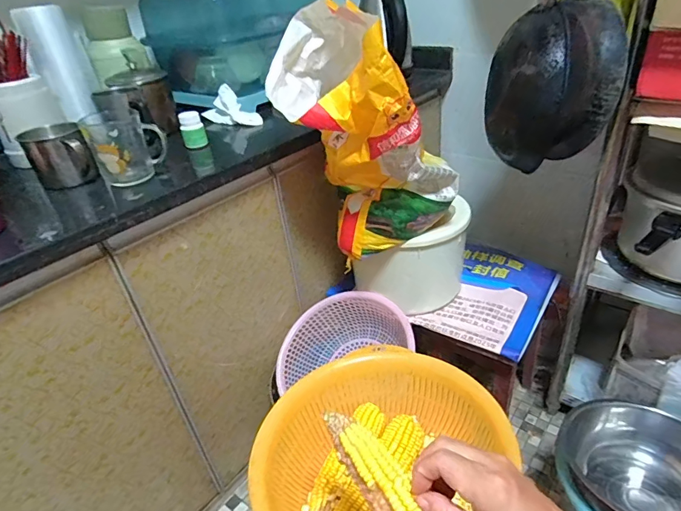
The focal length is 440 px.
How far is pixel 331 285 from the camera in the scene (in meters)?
1.165

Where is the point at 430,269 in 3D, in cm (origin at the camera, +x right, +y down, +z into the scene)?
(23.1, 3.6, 111.2)

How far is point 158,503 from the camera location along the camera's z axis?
928 mm

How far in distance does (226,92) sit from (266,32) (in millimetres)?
245

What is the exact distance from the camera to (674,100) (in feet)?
2.187

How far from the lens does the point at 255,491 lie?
1.611 feet

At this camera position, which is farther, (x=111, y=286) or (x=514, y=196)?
(x=514, y=196)

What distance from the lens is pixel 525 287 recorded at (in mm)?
1083

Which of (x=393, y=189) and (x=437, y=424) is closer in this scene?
(x=437, y=424)

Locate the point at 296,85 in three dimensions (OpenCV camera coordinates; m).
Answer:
(-0.077, -0.303, 0.796)

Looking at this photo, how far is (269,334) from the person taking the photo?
1.052 metres

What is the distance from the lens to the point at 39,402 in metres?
0.693

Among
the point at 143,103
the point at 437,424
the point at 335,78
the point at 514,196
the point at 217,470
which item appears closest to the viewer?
the point at 437,424

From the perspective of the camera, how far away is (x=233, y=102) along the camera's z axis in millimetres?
998

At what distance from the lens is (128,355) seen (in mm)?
783

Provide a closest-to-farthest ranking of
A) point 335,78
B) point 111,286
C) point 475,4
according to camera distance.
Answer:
point 111,286 < point 335,78 < point 475,4

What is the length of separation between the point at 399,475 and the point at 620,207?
107.4 centimetres

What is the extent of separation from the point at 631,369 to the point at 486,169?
729 millimetres

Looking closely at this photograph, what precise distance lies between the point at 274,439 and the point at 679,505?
756 mm

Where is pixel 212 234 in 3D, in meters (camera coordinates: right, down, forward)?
(-0.236, -0.039, 0.844)

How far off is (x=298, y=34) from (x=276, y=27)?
1.322 ft

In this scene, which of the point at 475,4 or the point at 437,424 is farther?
the point at 475,4

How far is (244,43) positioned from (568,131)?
0.780 meters
